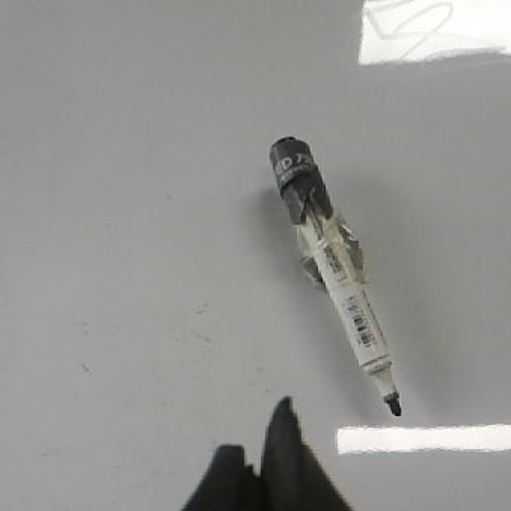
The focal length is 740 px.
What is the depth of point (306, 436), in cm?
34.1
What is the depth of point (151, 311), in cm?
35.5
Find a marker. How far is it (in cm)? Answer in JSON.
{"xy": [330, 252], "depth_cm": 33.4}
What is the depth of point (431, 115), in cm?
37.4
